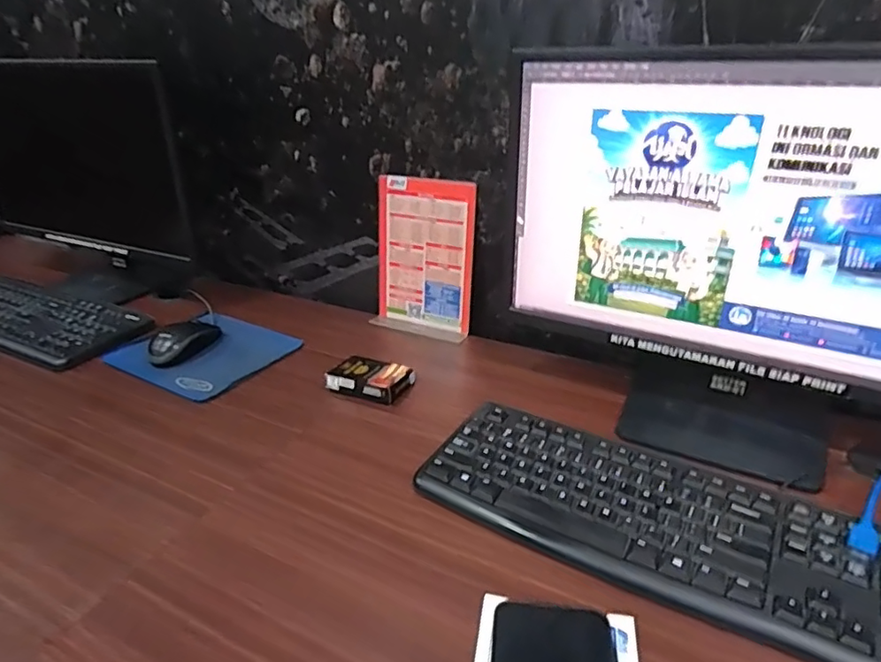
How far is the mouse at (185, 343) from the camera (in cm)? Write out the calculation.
Edges: (148, 358), (221, 329)
Actual size ≈ 10.5 cm
Apparent size = √((221 − 148)² + (358 − 329)²) = 79 px
Focal length ≈ 570 px
Depth = focal length × actual size / apparent size = 570 × 10.5 / 79 = 75.8 cm
